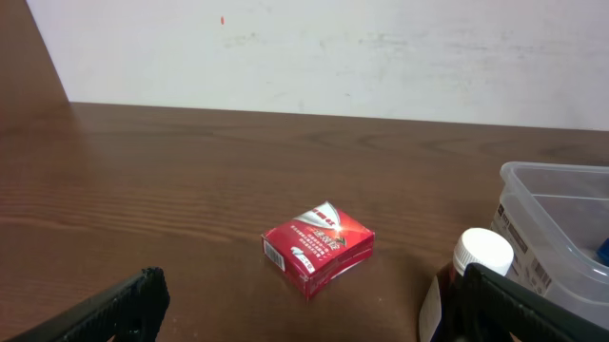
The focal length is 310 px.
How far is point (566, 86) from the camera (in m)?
0.558
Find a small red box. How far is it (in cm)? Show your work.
Location: (316, 246)
Edge pixels: (281, 269), (353, 219)
Size in pixels = sqrt((353 - 281)**2 + (269 - 219)**2) = 88 px
Physical size ~ 8.5 cm
Distance from the camera = focal length * physical size / size in pixels = 310 * 8.5 / 88 = 29.9 cm
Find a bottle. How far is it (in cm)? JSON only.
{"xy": [482, 247], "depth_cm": 18.4}
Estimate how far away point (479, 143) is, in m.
0.536
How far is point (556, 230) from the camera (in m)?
0.218
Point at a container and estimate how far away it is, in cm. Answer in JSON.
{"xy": [567, 204], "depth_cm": 30.7}
